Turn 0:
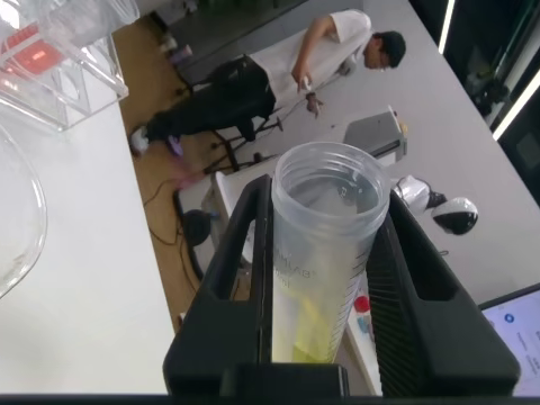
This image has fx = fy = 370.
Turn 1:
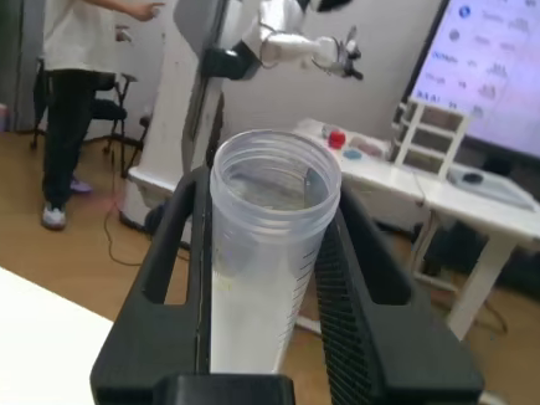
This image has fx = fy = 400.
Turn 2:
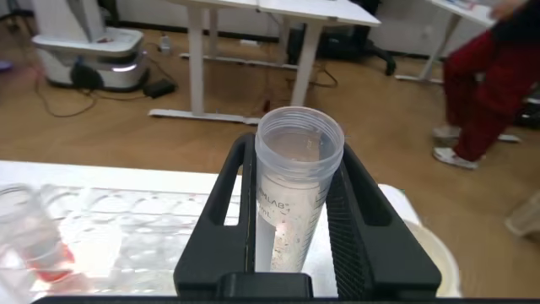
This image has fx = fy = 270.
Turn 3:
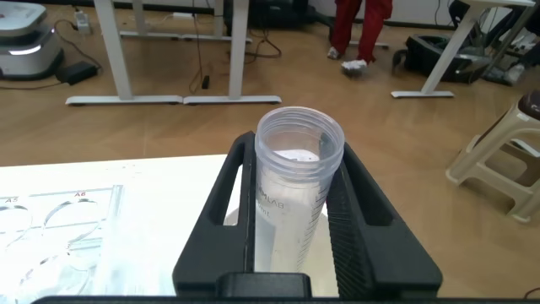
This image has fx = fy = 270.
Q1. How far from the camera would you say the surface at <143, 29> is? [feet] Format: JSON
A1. {"estimate_ft": 7.0}

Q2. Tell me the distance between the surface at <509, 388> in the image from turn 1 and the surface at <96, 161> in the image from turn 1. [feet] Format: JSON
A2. {"estimate_ft": 9.0}

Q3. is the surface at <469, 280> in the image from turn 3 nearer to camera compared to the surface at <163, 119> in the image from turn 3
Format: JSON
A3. {"estimate": true}

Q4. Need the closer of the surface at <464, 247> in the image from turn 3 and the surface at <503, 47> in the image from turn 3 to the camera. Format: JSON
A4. {"estimate": "surface at <464, 247> in the image from turn 3"}

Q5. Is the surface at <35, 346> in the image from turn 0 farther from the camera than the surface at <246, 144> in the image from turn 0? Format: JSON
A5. {"estimate": false}

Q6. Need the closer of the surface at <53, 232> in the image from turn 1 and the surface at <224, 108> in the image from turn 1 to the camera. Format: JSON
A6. {"estimate": "surface at <53, 232> in the image from turn 1"}

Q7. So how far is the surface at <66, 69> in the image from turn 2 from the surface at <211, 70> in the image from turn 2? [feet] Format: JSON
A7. {"estimate_ft": 3.3}

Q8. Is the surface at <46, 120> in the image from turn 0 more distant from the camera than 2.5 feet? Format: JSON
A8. {"estimate": false}

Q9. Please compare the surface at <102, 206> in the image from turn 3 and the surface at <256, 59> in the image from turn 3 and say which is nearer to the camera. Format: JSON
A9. {"estimate": "surface at <102, 206> in the image from turn 3"}

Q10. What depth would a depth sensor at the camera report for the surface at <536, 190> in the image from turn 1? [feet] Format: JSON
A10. {"estimate_ft": 9.1}

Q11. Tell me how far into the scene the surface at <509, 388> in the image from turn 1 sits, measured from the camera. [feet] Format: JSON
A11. {"estimate_ft": 5.9}

